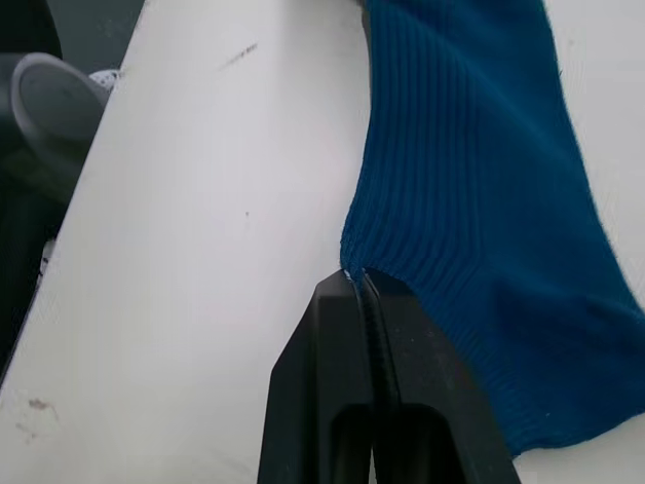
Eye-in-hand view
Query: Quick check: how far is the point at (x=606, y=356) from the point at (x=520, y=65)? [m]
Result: 0.106 m
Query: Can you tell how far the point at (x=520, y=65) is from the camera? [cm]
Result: 14.8 cm
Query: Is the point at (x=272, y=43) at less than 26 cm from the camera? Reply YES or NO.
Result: YES
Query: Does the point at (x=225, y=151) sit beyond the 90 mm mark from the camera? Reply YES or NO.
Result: YES
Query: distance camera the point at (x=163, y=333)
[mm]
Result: 104 mm
